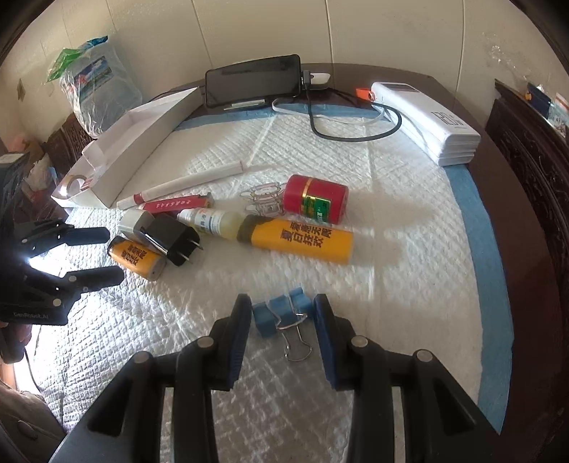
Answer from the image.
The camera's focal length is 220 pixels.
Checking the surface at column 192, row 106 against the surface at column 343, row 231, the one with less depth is the surface at column 343, row 231.
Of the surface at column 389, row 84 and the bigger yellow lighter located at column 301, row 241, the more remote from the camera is the surface at column 389, row 84.
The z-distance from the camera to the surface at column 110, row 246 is 16.6 cm.
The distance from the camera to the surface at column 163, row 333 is 12.3 cm.
